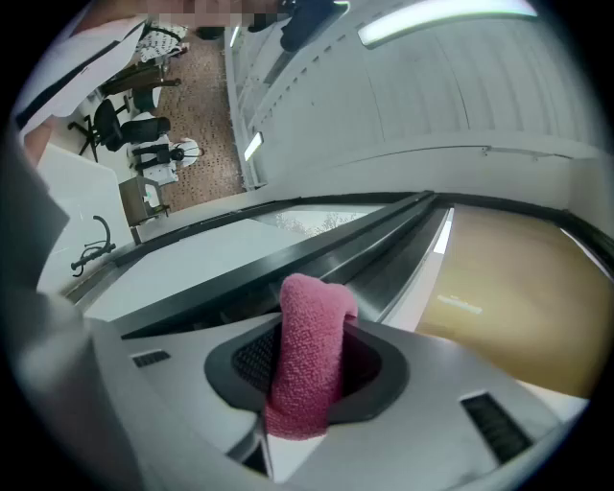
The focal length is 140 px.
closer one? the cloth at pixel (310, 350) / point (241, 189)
The cloth at pixel (310, 350).

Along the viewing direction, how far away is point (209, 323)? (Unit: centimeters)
14.2cm.

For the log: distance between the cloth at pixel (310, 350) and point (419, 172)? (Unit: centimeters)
110.3cm.

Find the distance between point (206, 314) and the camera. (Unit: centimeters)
13.8cm.

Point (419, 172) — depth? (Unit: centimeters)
73.9cm.

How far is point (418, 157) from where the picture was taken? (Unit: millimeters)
711mm.

